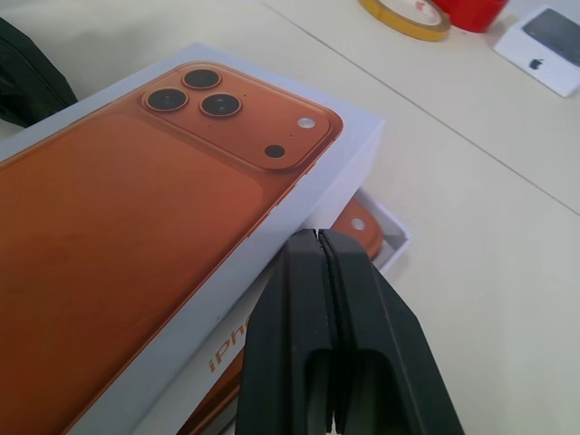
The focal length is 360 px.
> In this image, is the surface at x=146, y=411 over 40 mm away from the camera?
Yes.
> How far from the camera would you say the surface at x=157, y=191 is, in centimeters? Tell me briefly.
Measured from the camera, the surface at x=157, y=191 is 10.0 cm away.
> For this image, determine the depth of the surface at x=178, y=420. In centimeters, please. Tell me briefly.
Looking through the camera, the surface at x=178, y=420 is about 8.1 cm away.
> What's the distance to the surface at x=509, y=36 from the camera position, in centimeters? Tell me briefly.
The surface at x=509, y=36 lies at roughly 38.4 cm from the camera.
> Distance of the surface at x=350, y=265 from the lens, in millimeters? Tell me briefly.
The surface at x=350, y=265 has a depth from the camera of 76 mm.
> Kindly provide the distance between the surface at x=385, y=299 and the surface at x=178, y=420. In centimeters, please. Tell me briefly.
The Euclidean distance from the surface at x=385, y=299 to the surface at x=178, y=420 measures 5.5 cm.
